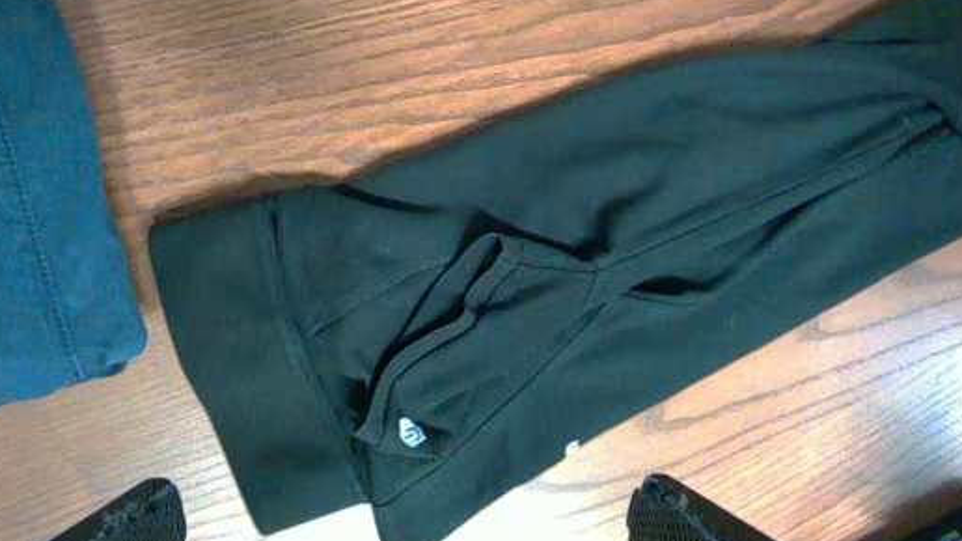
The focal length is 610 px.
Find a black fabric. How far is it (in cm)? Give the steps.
Location: (481, 299)
Opposite edges: (557, 102), (653, 404)
Size in pixels = sqrt((653 - 557)**2 + (404 - 102)**2) = 317 px
Physical size ~ 20.9 cm
Depth = focal length * physical size / size in pixels = 610 * 20.9 / 317 = 40.2 cm
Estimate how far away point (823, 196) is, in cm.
42.7
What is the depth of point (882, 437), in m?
0.446
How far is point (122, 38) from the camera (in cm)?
35.0
